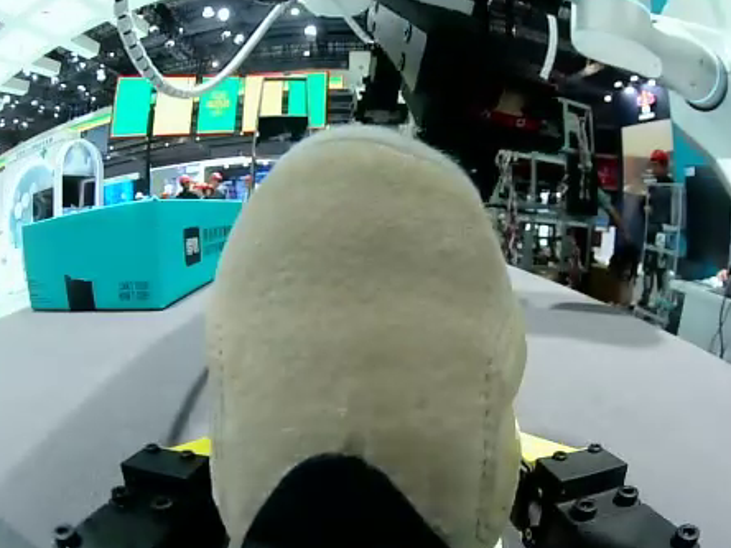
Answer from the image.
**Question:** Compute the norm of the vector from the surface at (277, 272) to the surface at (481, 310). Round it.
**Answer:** 4 centimeters

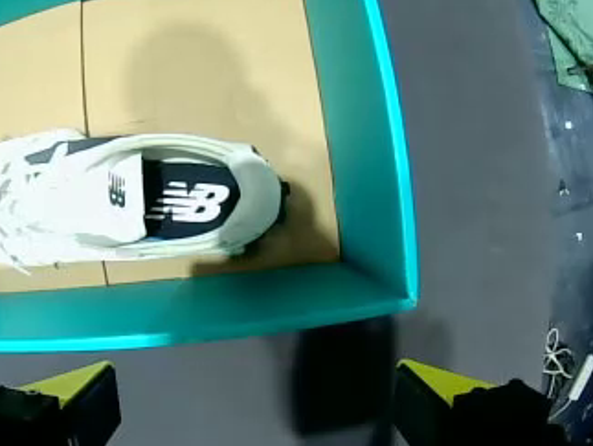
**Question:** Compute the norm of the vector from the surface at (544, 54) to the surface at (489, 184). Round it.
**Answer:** 138 centimeters

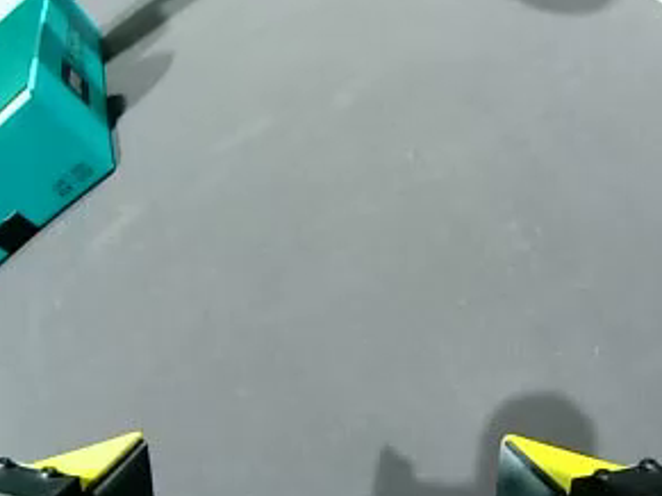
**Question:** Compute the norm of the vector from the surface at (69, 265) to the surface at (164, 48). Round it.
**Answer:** 31 centimeters

